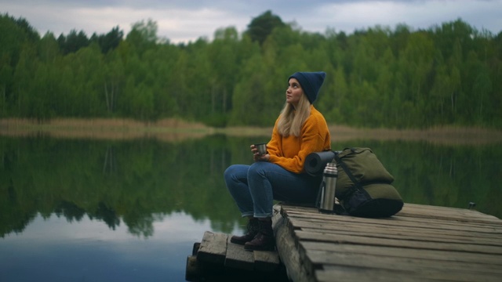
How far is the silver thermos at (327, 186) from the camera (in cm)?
451.2
